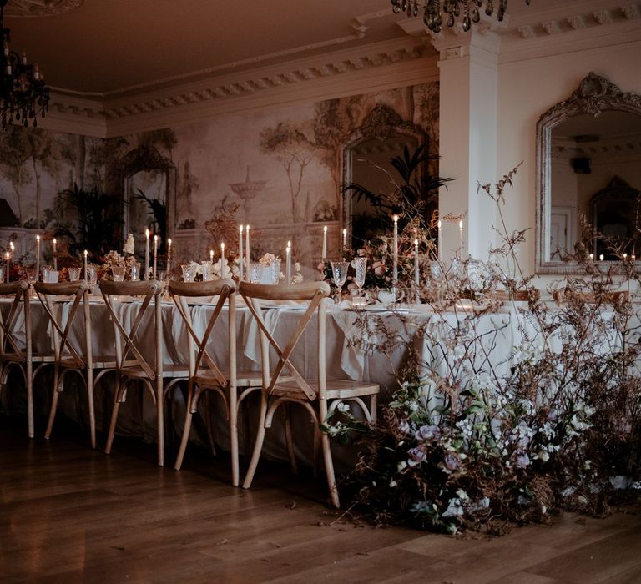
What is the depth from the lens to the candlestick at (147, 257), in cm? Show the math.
Edges: (147, 228), (146, 280)
True size parallel to the image plane: about 34.0 cm
Size in pixels = sqrt((147 - 146)^2 + (280 - 228)^2) = 52 px
Focal length: about 840 px
Depth = focal length * true size / size in pixels = 840 * 34.0 / 52 = 549.2 cm
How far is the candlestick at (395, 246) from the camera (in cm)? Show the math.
Edges: (395, 214), (395, 287)
True size parallel to the image plane: about 32.3 cm
Size in pixels = 287 - 214 = 73 px
Depth = focal length * true size / size in pixels = 840 * 32.3 / 73 = 371.7 cm
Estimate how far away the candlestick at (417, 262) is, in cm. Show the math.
Edges: (416, 238), (416, 286)
True size parallel to the image plane: about 19.9 cm
Size in pixels = 286 - 238 = 48 px
Depth = focal length * true size / size in pixels = 840 * 19.9 / 48 = 348.2 cm
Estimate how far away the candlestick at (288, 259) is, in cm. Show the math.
Edges: (289, 240), (288, 283)
True size parallel to the image plane: about 23.3 cm
Size in pixels = sqrt((289 - 288)^2 + (283 - 240)^2) = 43 px
Depth = focal length * true size / size in pixels = 840 * 23.3 / 43 = 455.2 cm
